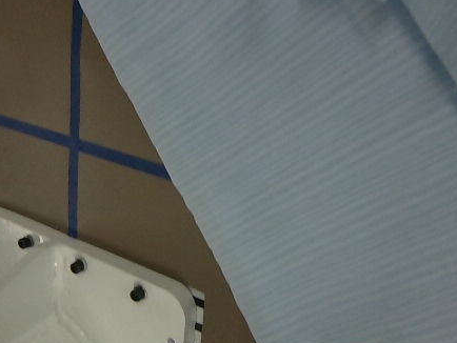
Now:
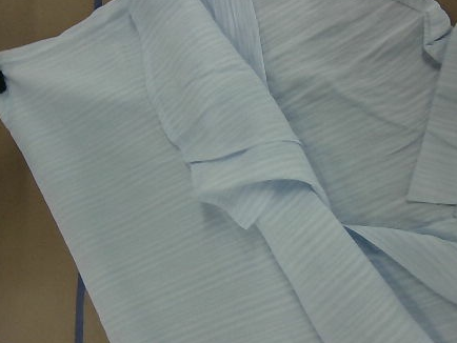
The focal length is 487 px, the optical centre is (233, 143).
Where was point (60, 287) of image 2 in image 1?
[51, 36]
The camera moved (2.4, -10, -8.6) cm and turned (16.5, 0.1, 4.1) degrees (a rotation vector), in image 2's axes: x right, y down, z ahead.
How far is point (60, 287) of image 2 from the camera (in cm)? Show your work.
Same point in image 1: (51, 36)
Lens distortion: small
Without the rotation = (51, 36) rotated by (-16.5, -0.1, -4.1) degrees = (51, 191)
Parallax in y = 191 − 287 = -96 px
Pixels from centre = 191 − 143 = 48 px
Depth = (focal length × move down − pixels from centre × move ahead) / parallax = (487 × (-10) − 48 × (-8.6)) / (-96) = (-4870 − (-412.8)) / (-96) = -4457.2 / (-96) = 46.4 cm
